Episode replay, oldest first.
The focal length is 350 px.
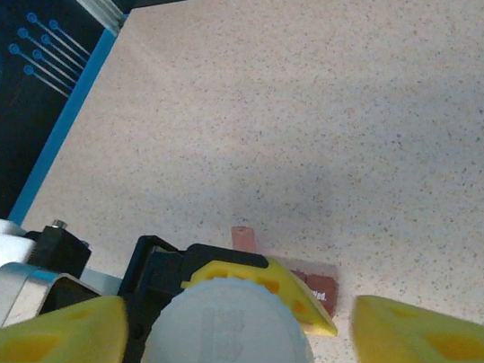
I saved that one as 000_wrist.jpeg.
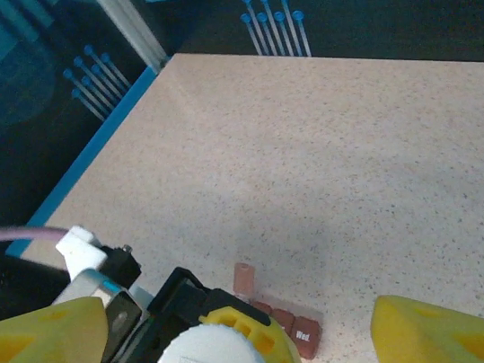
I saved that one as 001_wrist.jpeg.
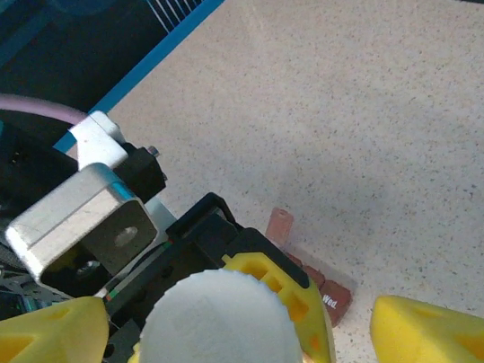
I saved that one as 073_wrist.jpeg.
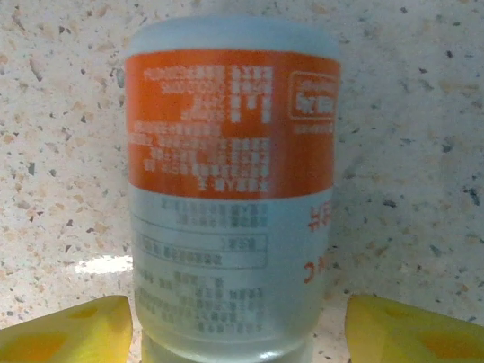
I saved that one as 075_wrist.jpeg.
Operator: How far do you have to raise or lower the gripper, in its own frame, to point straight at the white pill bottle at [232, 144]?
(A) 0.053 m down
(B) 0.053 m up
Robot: B
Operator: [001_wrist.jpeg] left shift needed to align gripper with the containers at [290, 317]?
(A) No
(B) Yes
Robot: A
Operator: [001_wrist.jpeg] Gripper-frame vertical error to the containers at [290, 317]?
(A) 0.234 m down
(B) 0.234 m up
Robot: A
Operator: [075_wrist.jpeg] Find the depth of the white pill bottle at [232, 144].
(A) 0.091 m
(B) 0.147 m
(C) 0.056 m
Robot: C
